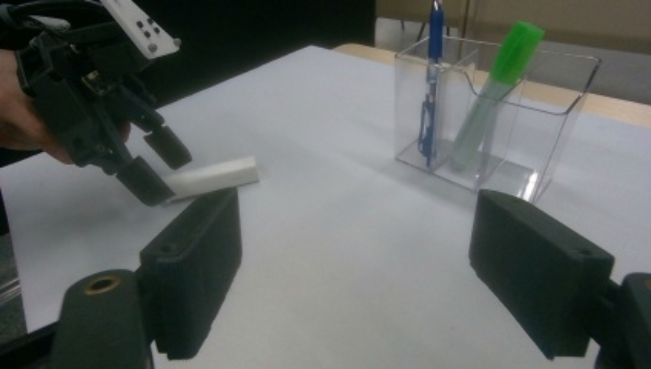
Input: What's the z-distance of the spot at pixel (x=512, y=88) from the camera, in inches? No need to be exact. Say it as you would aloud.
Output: Ten inches.
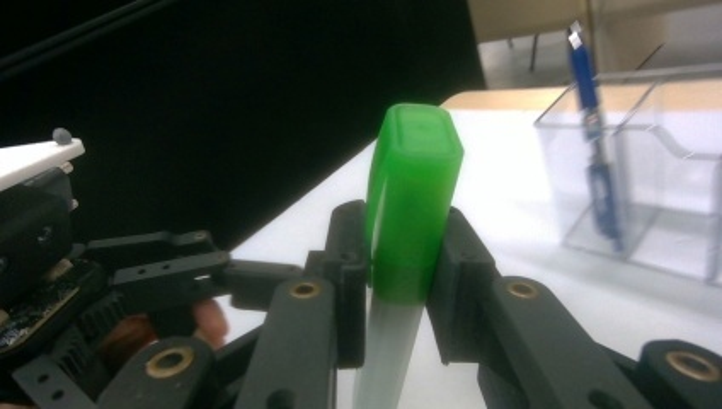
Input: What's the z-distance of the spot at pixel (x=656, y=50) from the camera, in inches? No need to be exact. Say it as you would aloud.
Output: Sixty-eight inches.
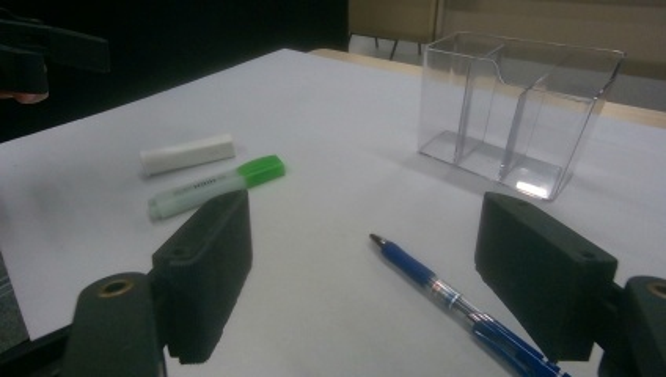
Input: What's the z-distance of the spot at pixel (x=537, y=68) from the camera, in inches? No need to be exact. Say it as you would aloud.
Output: Eleven inches.
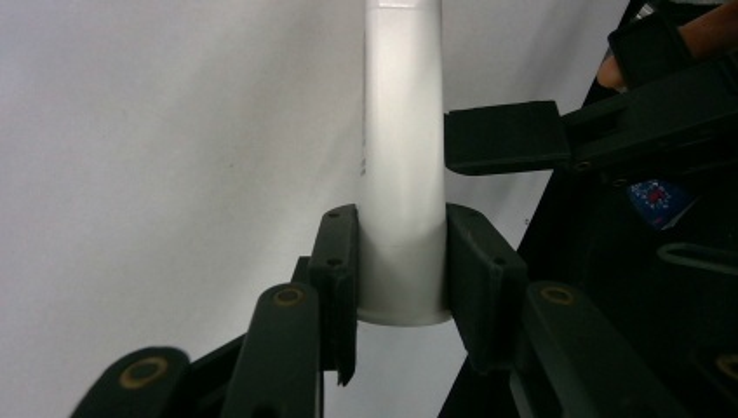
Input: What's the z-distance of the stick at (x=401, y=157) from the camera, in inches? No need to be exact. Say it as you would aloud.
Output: Three inches.
